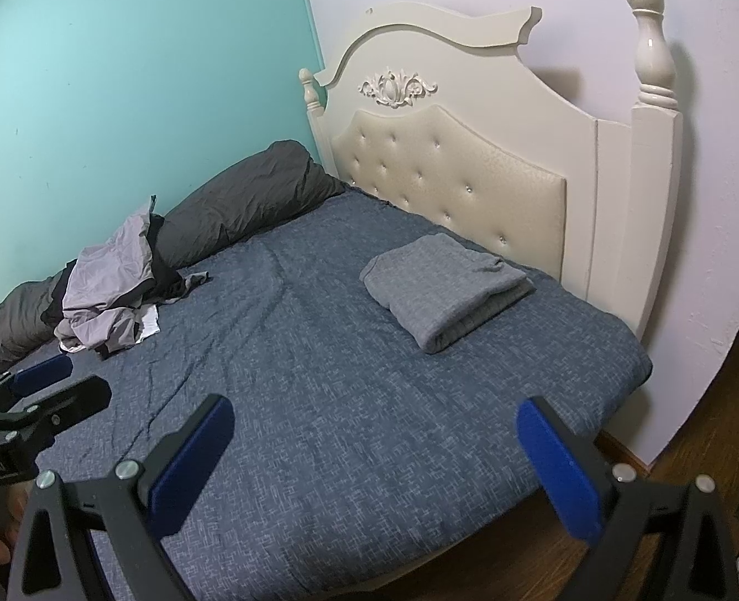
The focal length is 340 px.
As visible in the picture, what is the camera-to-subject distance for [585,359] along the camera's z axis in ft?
1.393

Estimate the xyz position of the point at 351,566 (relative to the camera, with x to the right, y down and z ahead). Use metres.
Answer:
(-0.023, 0.312, 0.312)

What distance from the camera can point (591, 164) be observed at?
1.367ft

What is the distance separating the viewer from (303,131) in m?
1.373

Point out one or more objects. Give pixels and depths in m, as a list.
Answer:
- bed (322,392): 0.549 m
- cream headboard (460,165): 0.693 m
- folded grey garment (446,290): 0.564 m
- dark grey pillow (245,198): 1.135 m

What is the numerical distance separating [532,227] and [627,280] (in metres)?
0.217

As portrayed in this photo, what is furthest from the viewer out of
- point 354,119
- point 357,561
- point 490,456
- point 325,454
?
point 354,119

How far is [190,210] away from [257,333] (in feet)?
2.357

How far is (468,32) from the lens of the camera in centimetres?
45.9

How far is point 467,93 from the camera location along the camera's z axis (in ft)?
1.874

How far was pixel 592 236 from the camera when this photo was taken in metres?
0.481

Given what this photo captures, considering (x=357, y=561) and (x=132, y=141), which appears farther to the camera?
(x=132, y=141)

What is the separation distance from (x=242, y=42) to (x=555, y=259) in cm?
142.1

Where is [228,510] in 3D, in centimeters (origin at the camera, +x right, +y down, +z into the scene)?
(-20.3, 29.7, 38.8)

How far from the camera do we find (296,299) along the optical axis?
0.813 m

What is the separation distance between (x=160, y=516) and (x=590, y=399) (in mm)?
488

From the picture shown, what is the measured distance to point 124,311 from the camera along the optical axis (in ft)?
2.714

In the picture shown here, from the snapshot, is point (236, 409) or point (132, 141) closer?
point (236, 409)
